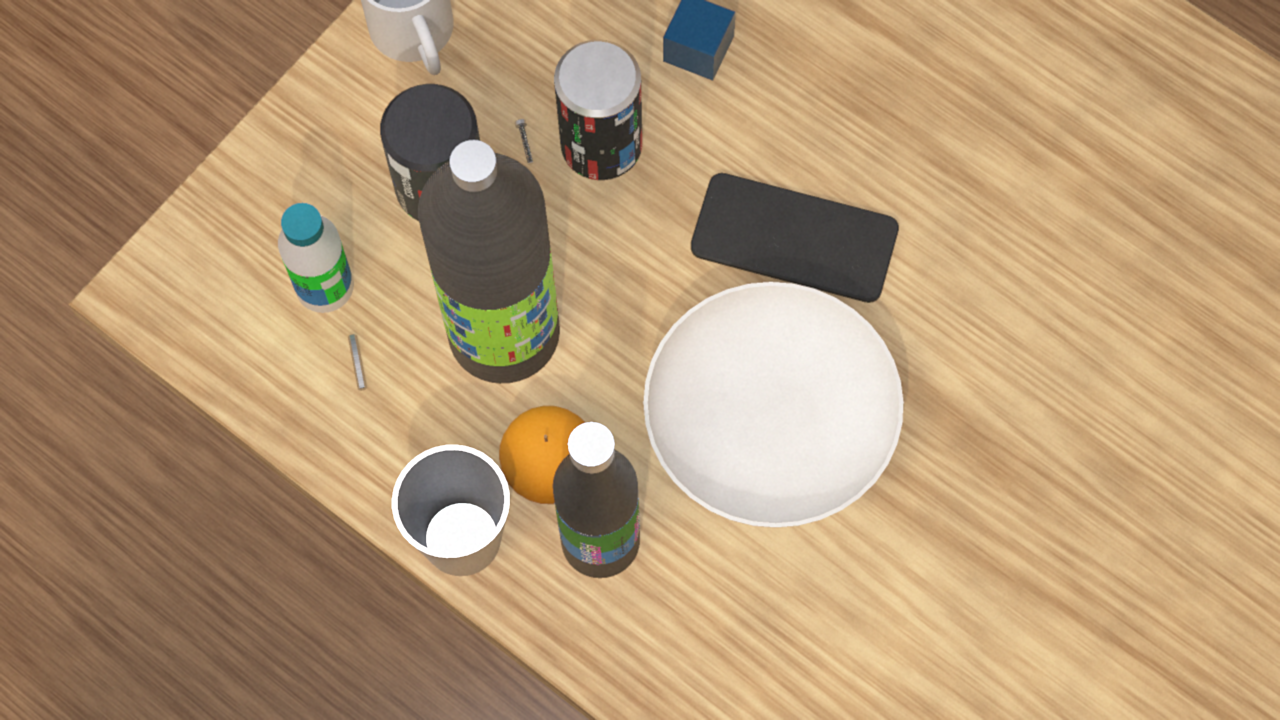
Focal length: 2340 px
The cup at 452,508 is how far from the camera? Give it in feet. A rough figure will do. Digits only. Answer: 6
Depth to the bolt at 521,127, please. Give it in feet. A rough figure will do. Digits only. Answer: 6
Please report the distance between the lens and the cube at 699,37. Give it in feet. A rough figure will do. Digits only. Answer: 6
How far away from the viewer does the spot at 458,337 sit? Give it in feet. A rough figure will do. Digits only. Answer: 6
